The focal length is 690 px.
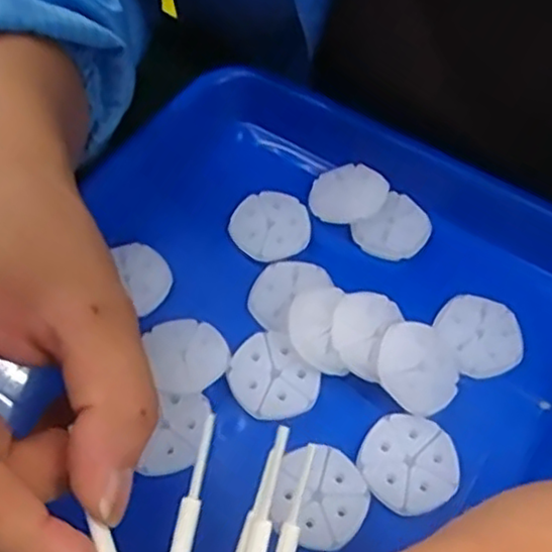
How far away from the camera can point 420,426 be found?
0.919ft

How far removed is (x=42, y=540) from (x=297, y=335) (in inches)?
5.62

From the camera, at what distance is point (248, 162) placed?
37.4 centimetres

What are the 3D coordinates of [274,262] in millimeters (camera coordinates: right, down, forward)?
(0, -6, 324)

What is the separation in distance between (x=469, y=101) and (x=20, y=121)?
0.707 ft

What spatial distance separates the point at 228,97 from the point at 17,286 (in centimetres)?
20.5

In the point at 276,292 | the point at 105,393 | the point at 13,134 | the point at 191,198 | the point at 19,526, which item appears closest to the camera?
the point at 19,526

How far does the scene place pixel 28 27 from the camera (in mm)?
280

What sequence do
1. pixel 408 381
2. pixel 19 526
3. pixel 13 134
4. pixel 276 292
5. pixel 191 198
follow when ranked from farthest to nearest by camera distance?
pixel 191 198
pixel 276 292
pixel 408 381
pixel 13 134
pixel 19 526

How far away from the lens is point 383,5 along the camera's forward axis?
34.1 cm

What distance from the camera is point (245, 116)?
370mm

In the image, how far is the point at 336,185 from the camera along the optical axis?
0.34 m

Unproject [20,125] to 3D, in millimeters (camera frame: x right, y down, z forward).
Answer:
(-93, -55, 251)

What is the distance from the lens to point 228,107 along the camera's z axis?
0.37m

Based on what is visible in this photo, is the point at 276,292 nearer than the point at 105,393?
No

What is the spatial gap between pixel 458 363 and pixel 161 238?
0.517ft

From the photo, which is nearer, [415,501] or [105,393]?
[105,393]

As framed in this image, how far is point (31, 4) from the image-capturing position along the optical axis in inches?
10.92

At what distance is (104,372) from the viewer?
0.19 meters

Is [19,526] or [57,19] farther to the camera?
[57,19]

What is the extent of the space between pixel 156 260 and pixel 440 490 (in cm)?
15.8

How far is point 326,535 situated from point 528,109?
222 mm

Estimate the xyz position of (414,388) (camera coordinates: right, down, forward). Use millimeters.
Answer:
(56, 45, 281)
